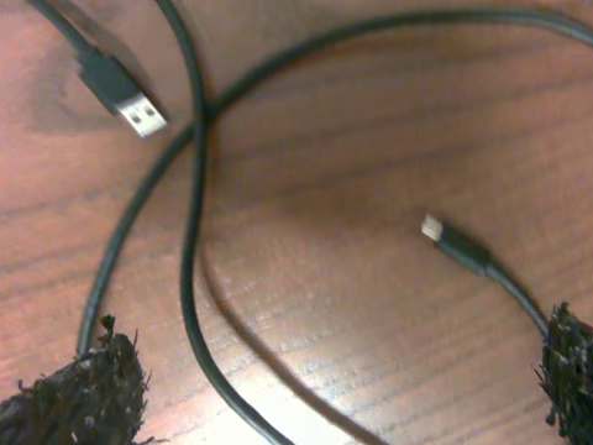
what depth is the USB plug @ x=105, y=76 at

The depth is 14.3 cm.

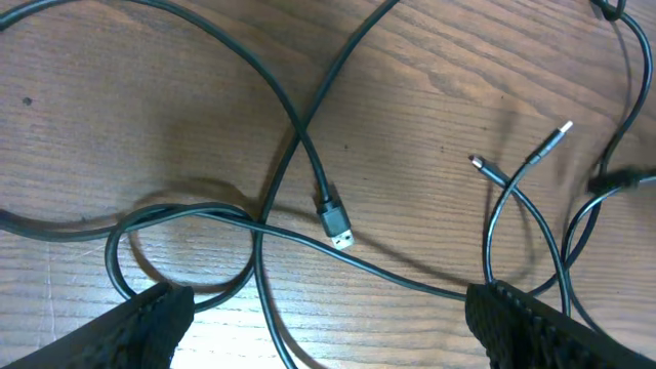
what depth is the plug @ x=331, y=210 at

The depth is 18.7 cm.

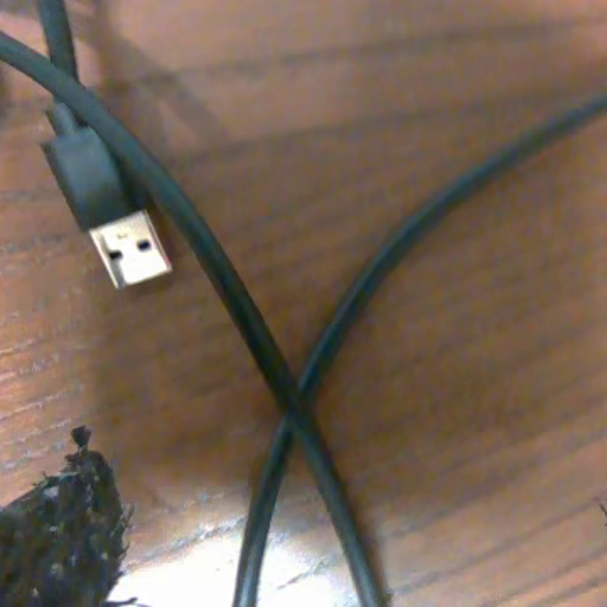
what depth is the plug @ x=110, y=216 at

The depth is 10.5 cm.

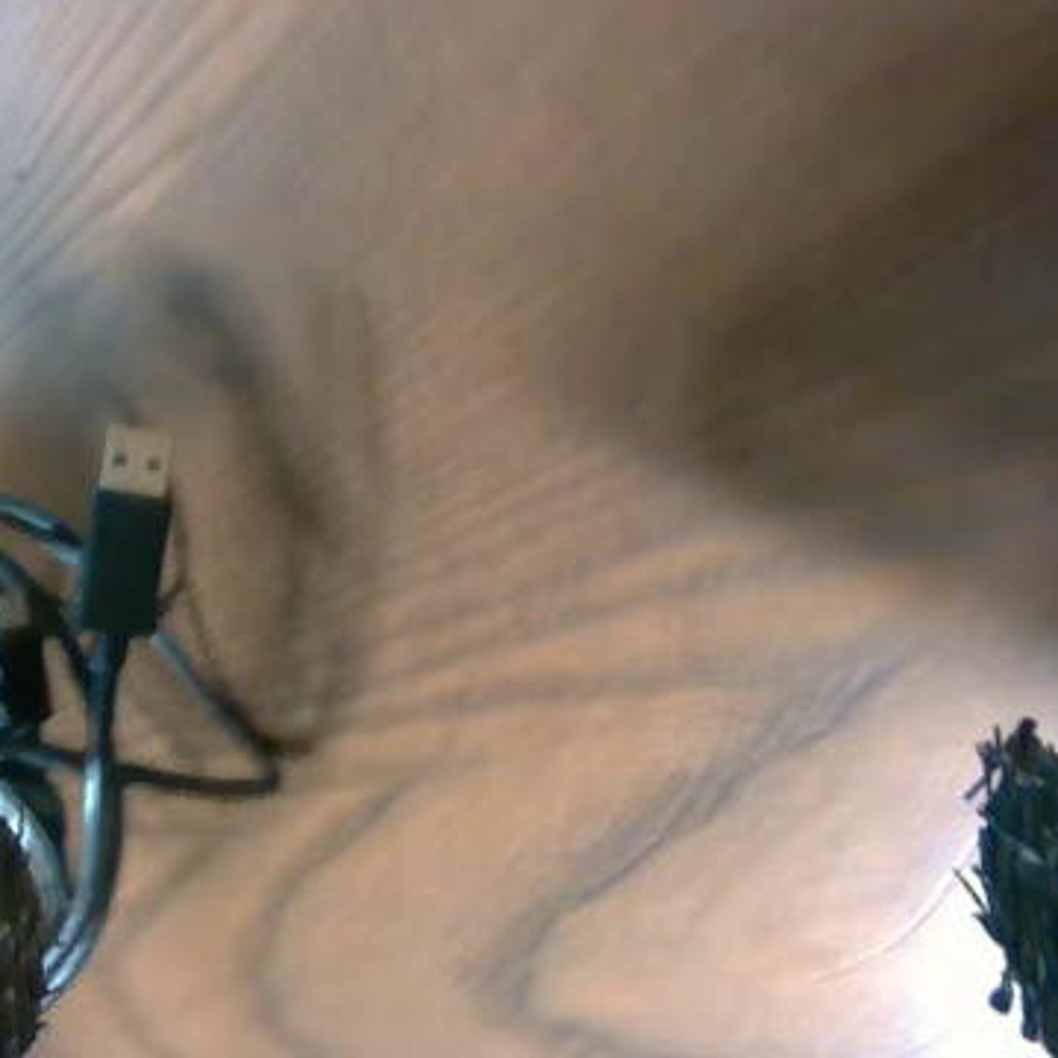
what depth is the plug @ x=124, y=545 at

The depth is 17.4 cm.

